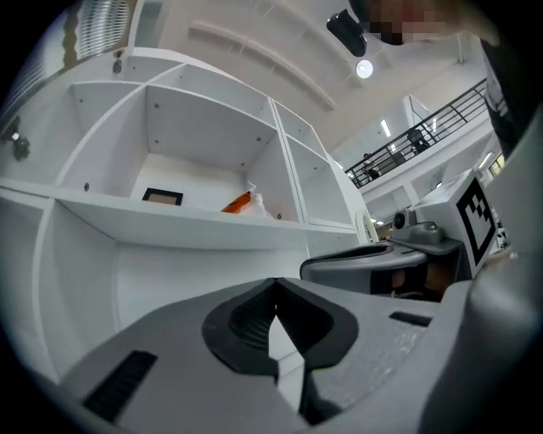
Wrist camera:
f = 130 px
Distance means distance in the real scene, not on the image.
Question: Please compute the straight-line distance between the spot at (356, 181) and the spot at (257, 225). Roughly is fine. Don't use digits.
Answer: four hundred forty-one centimetres

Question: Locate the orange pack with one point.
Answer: (241, 204)

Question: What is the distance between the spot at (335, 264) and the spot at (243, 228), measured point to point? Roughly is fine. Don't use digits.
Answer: fourteen centimetres

